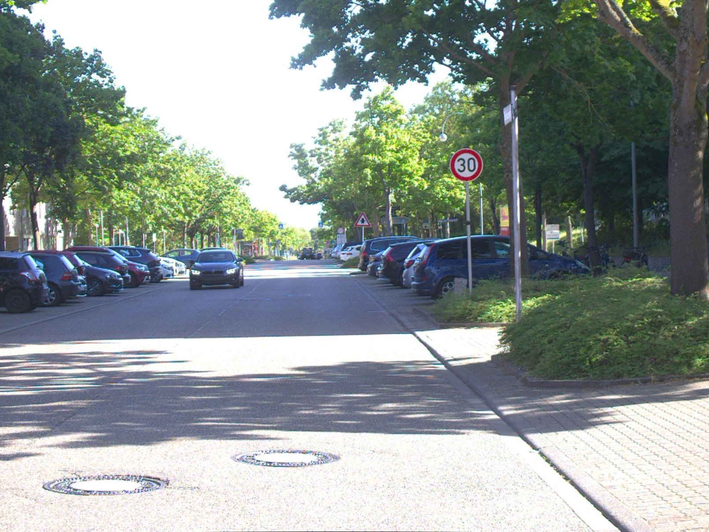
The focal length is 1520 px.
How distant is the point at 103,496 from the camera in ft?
31.1

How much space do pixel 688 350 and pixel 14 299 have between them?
2456cm

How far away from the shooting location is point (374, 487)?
9.82m

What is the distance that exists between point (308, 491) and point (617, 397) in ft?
18.5

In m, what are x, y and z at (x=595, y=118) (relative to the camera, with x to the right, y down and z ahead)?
(5.58, -3.40, 35.18)

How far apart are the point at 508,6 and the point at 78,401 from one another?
2248 centimetres

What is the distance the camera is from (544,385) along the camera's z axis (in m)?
15.2

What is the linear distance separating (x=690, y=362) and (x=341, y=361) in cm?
666

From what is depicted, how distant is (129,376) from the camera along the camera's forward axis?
18062 millimetres

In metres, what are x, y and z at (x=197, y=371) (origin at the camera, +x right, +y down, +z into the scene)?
(-1.94, 1.30, 18.73)

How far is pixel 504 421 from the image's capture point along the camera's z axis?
13.6m

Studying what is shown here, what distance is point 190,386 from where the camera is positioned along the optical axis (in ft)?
54.4

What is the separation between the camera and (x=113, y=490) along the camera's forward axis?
31.2ft

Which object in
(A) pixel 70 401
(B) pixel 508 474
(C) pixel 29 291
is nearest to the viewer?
(B) pixel 508 474

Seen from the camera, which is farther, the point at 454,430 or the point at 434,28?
the point at 434,28

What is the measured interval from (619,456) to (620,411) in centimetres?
253

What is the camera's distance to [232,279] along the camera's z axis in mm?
54657

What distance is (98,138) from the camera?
67.2 metres

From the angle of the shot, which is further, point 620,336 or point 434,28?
point 434,28

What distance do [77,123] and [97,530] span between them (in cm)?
5419

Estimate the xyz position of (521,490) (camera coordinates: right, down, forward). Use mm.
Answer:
(1064, 1419, 9707)

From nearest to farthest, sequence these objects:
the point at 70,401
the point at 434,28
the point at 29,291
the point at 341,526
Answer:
the point at 341,526 → the point at 70,401 → the point at 434,28 → the point at 29,291

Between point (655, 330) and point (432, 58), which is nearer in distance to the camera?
point (655, 330)
